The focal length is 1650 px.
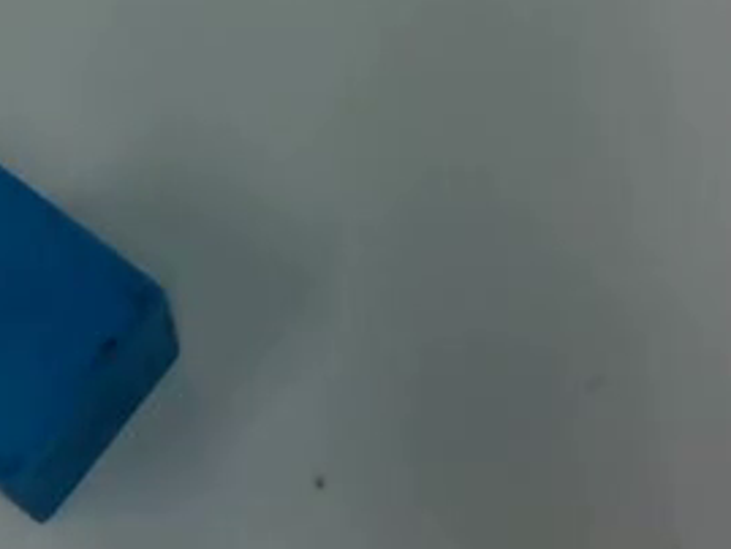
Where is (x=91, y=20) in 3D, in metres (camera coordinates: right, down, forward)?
(-0.066, -0.061, 0.394)

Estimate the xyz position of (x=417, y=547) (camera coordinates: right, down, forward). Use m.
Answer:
(0.011, 0.059, 0.357)

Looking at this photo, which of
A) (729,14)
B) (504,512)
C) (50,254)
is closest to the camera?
(50,254)

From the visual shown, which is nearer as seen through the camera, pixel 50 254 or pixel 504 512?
pixel 50 254

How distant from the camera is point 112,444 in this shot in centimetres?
36.2

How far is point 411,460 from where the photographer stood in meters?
0.363

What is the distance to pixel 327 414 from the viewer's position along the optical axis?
366 mm

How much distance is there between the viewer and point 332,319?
1.223 ft

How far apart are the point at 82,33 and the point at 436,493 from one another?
138mm

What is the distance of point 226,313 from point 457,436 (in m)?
0.058

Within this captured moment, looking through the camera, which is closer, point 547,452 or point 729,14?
point 547,452

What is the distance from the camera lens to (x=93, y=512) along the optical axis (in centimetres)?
35.8

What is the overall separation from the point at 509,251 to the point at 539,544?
0.217 ft

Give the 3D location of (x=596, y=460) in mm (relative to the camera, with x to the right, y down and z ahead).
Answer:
(49, 40, 364)

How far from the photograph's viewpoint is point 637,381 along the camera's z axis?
370 millimetres

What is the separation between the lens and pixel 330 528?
1.175 feet

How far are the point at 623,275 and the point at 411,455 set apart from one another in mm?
63

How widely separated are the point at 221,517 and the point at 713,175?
0.135 metres

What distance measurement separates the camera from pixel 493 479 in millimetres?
363

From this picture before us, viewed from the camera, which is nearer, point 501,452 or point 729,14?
point 501,452

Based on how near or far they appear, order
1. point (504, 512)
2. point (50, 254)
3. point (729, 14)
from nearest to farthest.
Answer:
point (50, 254) → point (504, 512) → point (729, 14)

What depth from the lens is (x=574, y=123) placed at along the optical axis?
1.275ft

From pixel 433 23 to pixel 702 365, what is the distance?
10.1 centimetres
